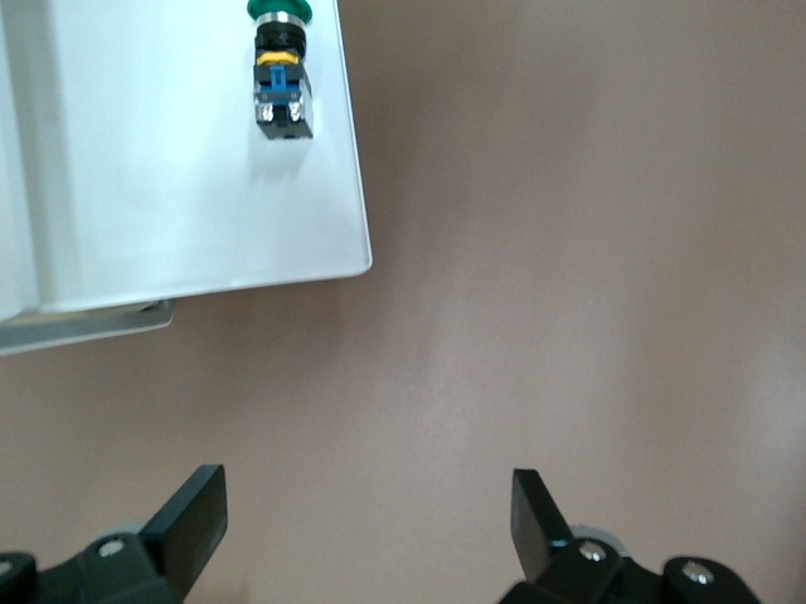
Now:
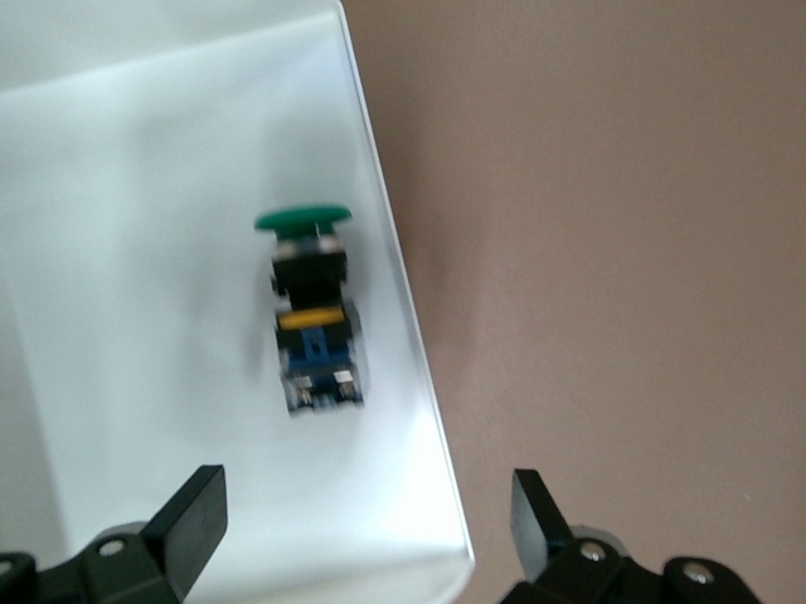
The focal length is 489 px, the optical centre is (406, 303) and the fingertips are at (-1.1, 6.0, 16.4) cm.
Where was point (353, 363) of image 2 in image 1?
[301, 94]
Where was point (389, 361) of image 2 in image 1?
[328, 116]
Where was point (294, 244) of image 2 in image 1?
[272, 17]
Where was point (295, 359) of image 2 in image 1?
[264, 87]
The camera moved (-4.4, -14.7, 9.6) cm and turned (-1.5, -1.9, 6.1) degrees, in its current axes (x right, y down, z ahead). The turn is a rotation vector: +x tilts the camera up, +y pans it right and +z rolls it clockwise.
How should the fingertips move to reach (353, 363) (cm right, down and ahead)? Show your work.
In image 1: (301, 94)
Lens distortion: small
Corrected for the turn = (301, 94) rotated by (1.5, 1.9, -6.1) degrees = (294, 92)
Disparity in y = 92 − 363 = -271 px
Pixels from centre = 92 − 303 = -211 px
Depth = (focal length × move down − pixels from centre × move ahead) ÷ disparity = (489 × (-14.7) − (-211) × 9.6) ÷ (-271) = (-7188.3 − (-2025.6)) ÷ (-271) = -5162.7 ÷ (-271) = 19.1 cm
Right of the camera = (x − centre x) × depth ÷ focal length = (353 − 406) × 19.1 ÷ 489 = -2.1 cm
Down from the camera = (y − centre y) × depth ÷ focal length = (363 − 303) × 19.1 ÷ 489 = 2.3 cm
Offset = (right, down, depth) − fingertips = (-2.1, 2.3, 19.1) − (-1.1, 6.0, 16.4) = (-1.0, -3.7, 2.7) cm
Is that point where the fingertips would close? no
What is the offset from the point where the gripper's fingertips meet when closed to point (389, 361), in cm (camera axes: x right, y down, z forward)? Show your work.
In image 1: (328, 116)
Lens distortion: small
Corrected for the turn = (328, 116) rotated by (1.5, 1.9, -6.1) degrees = (324, 111)
Disparity in y = 111 − 361 = -250 px
Pixels from centre = 111 − 303 = -192 px
Depth = (focal length × move down − pixels from centre × move ahead) ÷ disparity = (489 × (-14.7) − (-192) × 9.6) ÷ (-250) = (-7188.3 − (-1843.2)) ÷ (-250) = -5345.1 ÷ (-250) = 21.4 cm
Right of the camera = (x − centre x) × depth ÷ focal length = (389 − 406) × 21.4 ÷ 489 = -0.7 cm
Down from the camera = (y − centre y) × depth ÷ focal length = (361 − 303) × 21.4 ÷ 489 = 2.5 cm
Offset = (right, down, depth) − fingertips = (-0.7, 2.5, 21.4) − (-1.1, 6.0, 16.4) = (0.4, -3.5, 5.0) cm
Is that point where the fingertips would close? no
